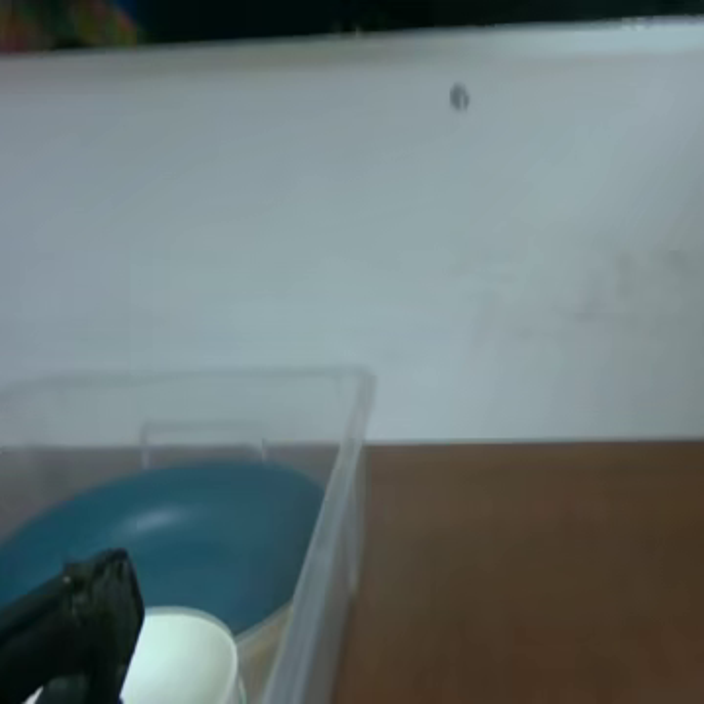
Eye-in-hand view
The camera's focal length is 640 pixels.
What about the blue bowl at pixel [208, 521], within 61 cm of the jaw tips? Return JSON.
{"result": true}
